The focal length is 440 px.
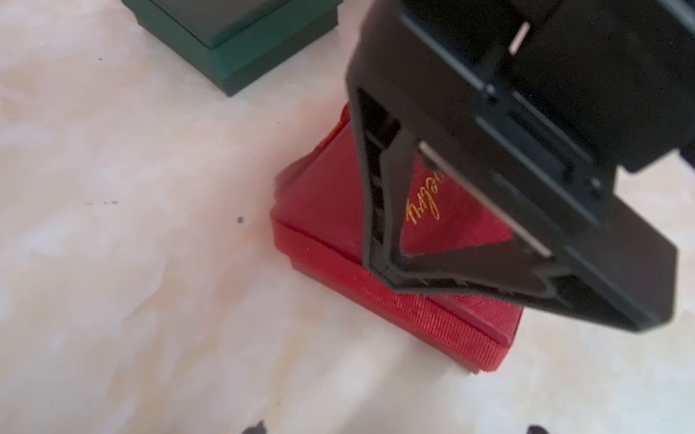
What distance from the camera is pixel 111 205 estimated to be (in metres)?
0.200

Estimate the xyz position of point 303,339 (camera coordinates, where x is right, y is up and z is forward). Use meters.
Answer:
(-0.015, -0.042, 0.167)

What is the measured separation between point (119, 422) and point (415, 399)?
9.8 cm

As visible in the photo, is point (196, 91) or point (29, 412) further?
point (196, 91)

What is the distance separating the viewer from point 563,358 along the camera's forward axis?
0.158 meters

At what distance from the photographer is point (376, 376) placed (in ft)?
0.522

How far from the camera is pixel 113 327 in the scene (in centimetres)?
17.3

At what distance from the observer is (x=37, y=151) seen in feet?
0.708

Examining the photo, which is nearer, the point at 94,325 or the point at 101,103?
the point at 94,325

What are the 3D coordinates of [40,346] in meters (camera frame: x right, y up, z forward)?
(-0.107, -0.042, 0.171)

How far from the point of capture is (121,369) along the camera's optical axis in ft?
0.544

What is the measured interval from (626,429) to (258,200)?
164mm

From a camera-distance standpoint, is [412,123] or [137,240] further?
[137,240]

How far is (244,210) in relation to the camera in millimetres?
196

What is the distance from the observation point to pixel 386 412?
0.502ft

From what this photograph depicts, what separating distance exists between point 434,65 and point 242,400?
0.133 m
